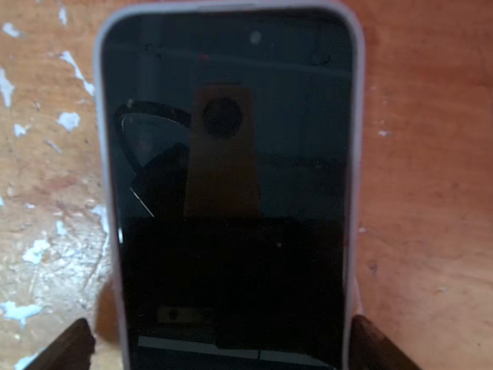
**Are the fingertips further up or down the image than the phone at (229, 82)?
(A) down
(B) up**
A

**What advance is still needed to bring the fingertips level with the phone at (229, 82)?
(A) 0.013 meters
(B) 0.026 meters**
B

